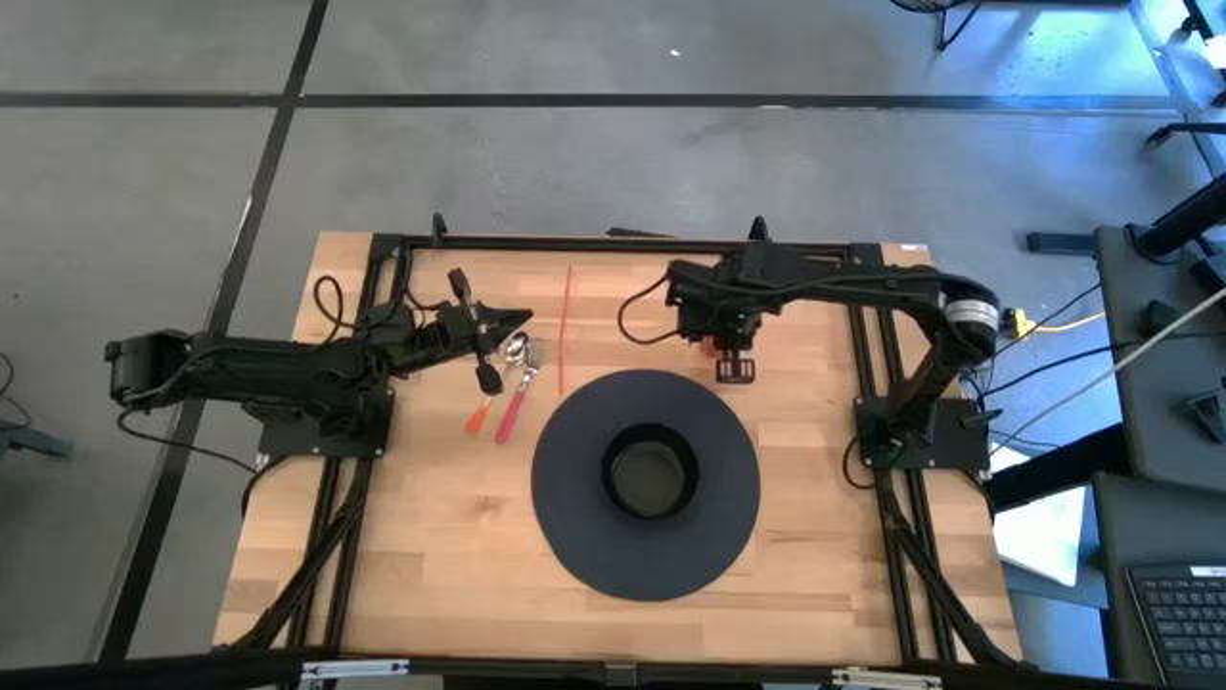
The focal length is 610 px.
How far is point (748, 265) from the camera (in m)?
0.735
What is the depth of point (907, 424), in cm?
91.9
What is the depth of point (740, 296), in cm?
74.6
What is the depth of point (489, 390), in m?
0.843
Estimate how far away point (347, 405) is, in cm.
91.3
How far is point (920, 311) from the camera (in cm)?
68.1
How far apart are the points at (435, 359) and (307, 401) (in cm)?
20.6
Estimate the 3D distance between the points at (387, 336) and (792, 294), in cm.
50.3
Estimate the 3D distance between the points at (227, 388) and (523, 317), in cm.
39.8
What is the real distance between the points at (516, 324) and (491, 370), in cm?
7.8
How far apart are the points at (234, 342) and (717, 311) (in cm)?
62.9
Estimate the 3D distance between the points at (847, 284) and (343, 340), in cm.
65.8
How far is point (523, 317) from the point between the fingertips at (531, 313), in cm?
1.5
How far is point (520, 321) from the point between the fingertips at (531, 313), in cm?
2.2
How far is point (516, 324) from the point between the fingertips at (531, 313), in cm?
3.0
